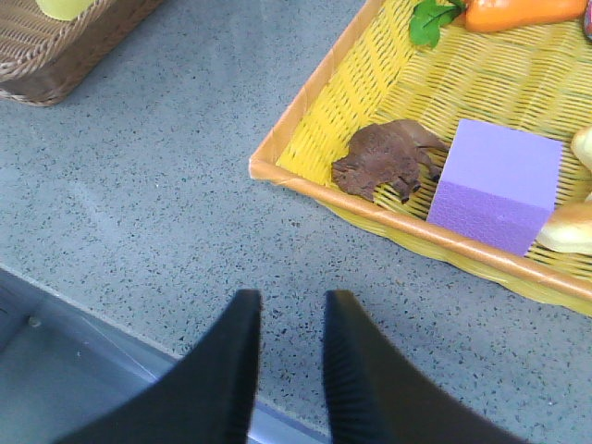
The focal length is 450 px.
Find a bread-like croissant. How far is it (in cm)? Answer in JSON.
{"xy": [566, 233], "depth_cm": 28.1}
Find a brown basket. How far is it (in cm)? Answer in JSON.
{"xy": [48, 55], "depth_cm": 37.1}
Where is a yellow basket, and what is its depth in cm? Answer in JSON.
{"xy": [523, 79], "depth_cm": 39.5}
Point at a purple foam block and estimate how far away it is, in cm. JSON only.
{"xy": [494, 198], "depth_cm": 25.4}
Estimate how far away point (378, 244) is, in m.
0.324
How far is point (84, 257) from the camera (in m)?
0.331
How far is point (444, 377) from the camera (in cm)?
27.2
